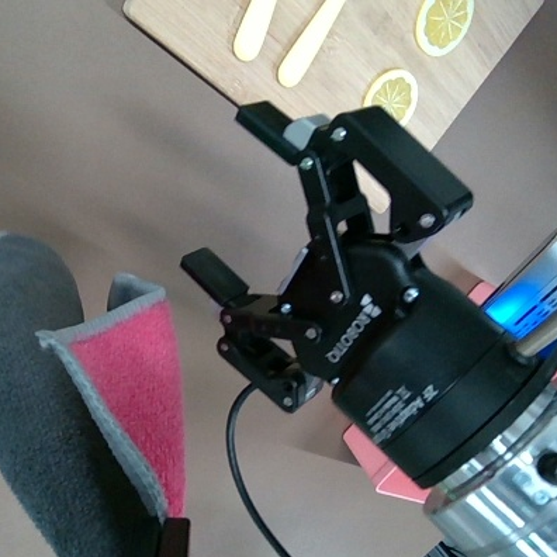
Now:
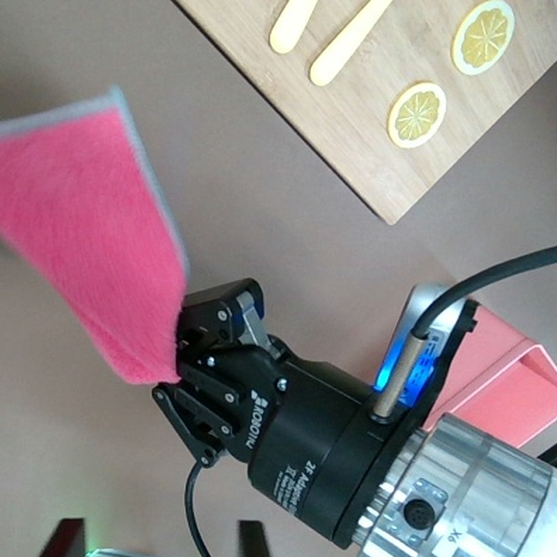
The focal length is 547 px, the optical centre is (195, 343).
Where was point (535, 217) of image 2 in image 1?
[525, 186]
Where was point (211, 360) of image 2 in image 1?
moved
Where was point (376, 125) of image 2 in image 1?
hidden
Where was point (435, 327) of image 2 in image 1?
moved
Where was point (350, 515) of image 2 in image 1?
moved
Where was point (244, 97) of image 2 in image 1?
[216, 108]
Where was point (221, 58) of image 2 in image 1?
[189, 73]
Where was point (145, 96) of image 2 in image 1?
[120, 120]
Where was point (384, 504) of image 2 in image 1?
moved
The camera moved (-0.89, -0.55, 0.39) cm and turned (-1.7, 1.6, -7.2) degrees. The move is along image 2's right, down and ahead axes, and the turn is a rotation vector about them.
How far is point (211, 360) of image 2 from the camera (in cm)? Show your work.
Match in image 1: it moved, so can't triangulate
Estimated depth ≈ 30.5 cm
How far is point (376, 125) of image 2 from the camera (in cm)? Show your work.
Match in image 1: hidden, so can't triangulate
Estimated depth ≈ 49.7 cm
